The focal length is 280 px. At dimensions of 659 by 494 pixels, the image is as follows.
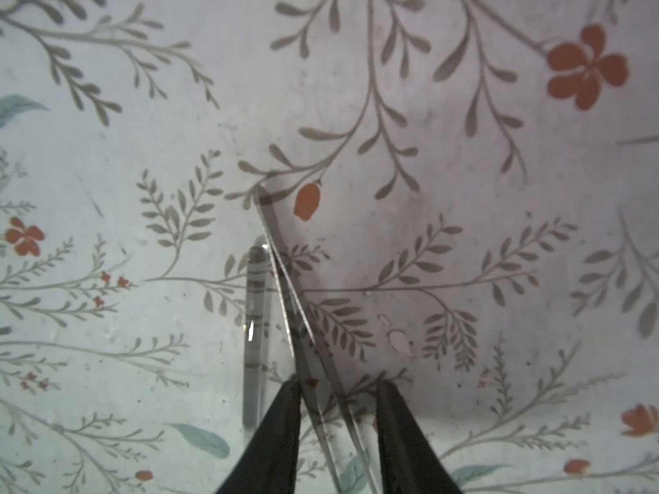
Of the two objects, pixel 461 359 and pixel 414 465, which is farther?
pixel 461 359

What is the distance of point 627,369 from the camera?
8.4cm

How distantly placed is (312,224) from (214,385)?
2.75 inches

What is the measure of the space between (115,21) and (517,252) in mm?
132

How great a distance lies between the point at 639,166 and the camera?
0.231ft

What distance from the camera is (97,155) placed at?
0.295ft

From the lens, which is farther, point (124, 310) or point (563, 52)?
point (124, 310)

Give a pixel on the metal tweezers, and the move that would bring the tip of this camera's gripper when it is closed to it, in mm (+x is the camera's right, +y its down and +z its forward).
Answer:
(288, 290), offset (-16, -35, -3)

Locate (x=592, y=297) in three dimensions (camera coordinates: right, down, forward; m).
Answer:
(0.079, 0.014, 0.080)

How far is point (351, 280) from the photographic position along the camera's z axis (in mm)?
89

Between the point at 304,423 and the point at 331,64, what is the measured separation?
113 mm

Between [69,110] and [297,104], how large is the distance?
0.237ft

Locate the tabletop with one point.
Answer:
(117, 128)

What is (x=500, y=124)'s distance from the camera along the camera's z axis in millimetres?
73

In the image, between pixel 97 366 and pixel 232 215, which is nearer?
pixel 232 215

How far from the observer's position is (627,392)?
0.09m

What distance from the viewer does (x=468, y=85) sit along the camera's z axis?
0.07m

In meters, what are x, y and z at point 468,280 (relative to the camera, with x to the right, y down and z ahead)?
(0.043, 0.010, 0.084)

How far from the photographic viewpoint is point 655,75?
65mm
